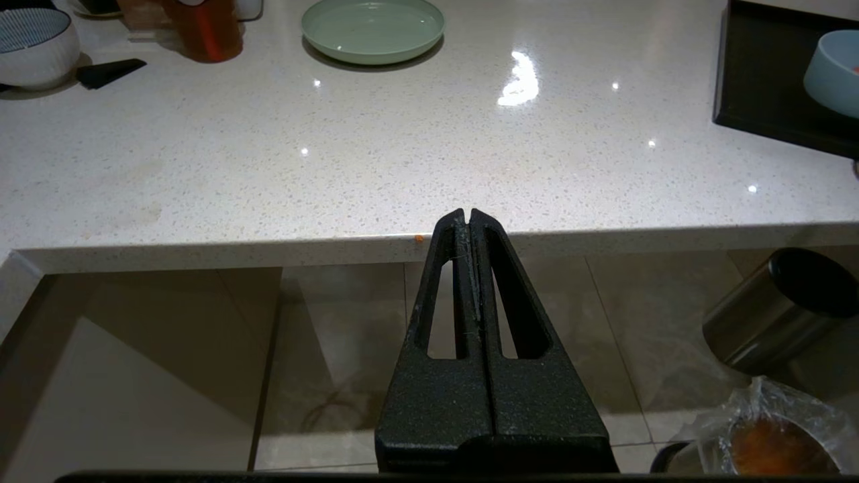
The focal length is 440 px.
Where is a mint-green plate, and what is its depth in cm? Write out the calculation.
Location: (377, 32)
Edges: (302, 32), (443, 32)
Size in pixels = 443 - 302 = 141 px
Actual size ≈ 19.0 cm
Distance = focal length · actual size / size in pixels = 440 · 19.0 / 141 = 59.3 cm
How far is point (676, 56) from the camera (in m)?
0.62
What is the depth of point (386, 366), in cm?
121.4
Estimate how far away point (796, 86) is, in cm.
56.8
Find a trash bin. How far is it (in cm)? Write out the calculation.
Location: (794, 297)
Edges: (755, 270), (804, 347)
Size in pixels = √((804 - 755)² + (347 - 270)²) = 91 px
Actual size ≈ 22.0 cm
Distance = focal length · actual size / size in pixels = 440 · 22.0 / 91 = 106.4 cm
